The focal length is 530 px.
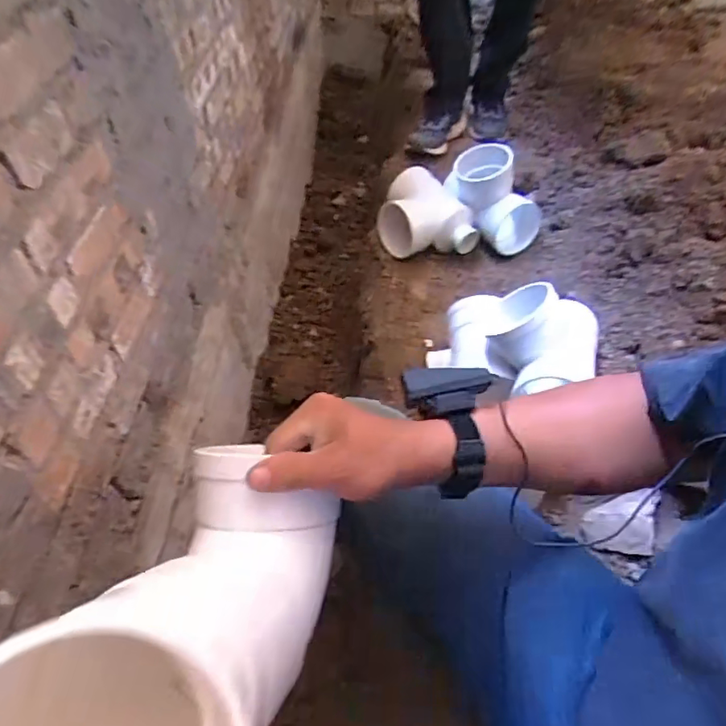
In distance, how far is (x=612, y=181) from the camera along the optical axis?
111.0 centimetres

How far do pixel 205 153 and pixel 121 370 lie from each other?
1.615 feet

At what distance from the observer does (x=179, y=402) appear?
0.847 m

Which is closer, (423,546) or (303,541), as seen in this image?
(303,541)

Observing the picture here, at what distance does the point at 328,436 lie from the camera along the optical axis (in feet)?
1.256

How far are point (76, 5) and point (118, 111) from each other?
0.361ft

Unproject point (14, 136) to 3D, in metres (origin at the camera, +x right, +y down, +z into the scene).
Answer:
(-0.319, -0.208, 0.488)

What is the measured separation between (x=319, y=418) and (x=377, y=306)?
685 mm

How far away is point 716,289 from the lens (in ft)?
2.748

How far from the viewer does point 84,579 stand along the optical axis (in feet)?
1.992

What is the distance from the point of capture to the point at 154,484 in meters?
0.750

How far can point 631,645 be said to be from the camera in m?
0.458

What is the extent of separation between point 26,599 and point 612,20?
2.852 metres

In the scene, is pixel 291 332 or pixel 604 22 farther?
pixel 604 22

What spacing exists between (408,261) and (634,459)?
799mm

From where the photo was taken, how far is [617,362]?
2.946ft

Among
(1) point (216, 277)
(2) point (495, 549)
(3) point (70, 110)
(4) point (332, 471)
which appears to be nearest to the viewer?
(4) point (332, 471)

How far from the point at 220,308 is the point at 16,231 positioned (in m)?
0.566

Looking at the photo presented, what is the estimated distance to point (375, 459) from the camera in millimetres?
372

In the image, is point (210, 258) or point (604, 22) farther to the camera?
point (604, 22)

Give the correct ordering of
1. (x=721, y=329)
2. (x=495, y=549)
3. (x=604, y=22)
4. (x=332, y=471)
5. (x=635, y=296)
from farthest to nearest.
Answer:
(x=604, y=22)
(x=635, y=296)
(x=721, y=329)
(x=495, y=549)
(x=332, y=471)

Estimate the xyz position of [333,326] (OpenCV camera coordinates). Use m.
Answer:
(-0.076, -0.095, 1.381)

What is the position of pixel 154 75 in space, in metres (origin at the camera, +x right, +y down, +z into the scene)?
(-0.297, -0.410, 0.760)
